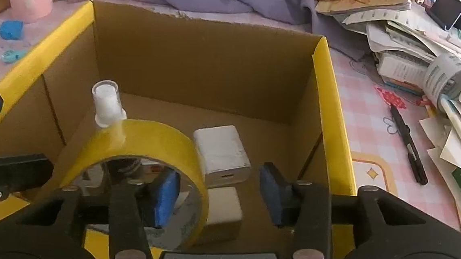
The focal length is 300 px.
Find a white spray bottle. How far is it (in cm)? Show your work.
Pixel: (106, 100)
Opposite edges: (94, 106), (120, 99)
Apparent size = √((120 − 94)² + (106 − 99)²) = 27 px
Actual size ≈ 1.7 cm
Distance = focal length × actual size ÷ apparent size = 300 × 1.7 ÷ 27 = 18.9 cm
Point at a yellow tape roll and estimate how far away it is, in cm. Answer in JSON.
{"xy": [148, 152], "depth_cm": 14.4}
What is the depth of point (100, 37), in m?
0.31
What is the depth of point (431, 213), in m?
0.26
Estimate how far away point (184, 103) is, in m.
0.35
